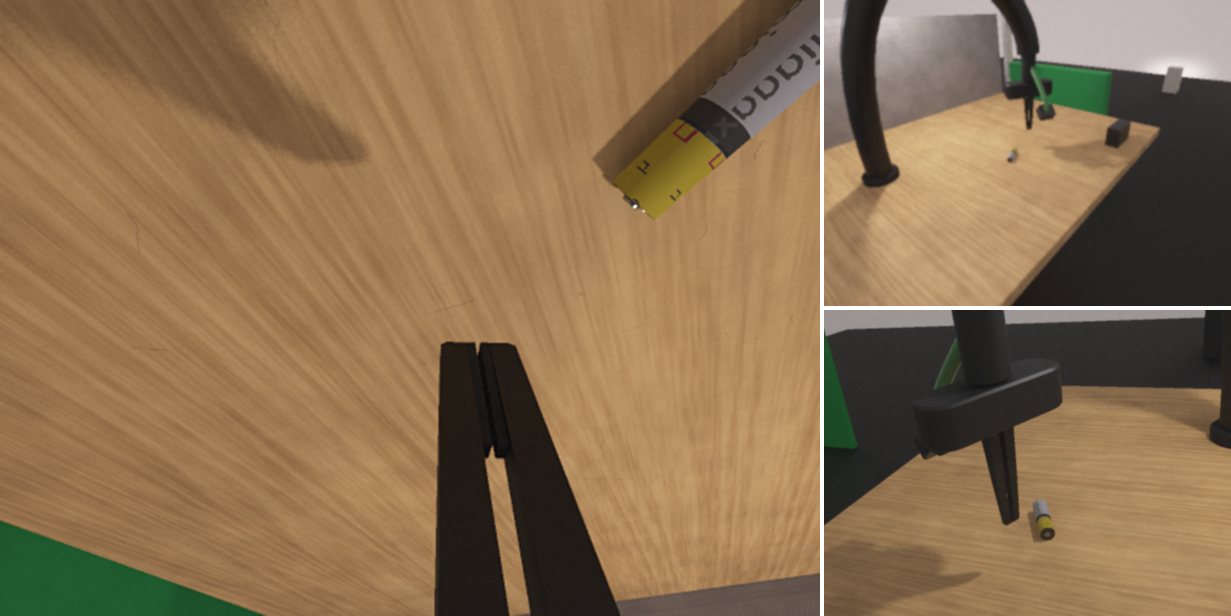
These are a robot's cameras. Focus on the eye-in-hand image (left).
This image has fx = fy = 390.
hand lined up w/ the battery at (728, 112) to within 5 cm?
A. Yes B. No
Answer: B. No
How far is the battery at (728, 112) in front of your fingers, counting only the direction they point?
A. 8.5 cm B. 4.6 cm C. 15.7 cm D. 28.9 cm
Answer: B. 4.6 cm
